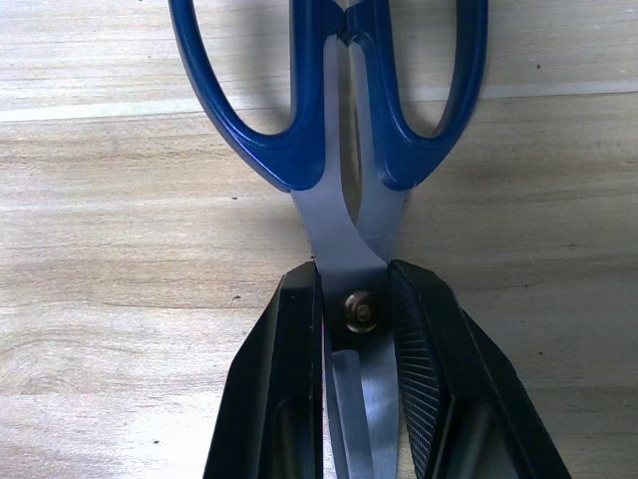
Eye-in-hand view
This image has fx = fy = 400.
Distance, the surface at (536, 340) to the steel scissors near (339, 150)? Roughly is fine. Looks like 8 cm.
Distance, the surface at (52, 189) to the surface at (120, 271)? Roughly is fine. Looks like 4 cm.
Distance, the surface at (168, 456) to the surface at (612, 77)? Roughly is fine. Looks like 17 cm.
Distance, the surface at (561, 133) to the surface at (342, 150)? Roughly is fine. Looks like 7 cm.
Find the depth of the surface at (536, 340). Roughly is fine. Close to 11 cm.
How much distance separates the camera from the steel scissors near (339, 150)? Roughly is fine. I'd estimate 10 cm.
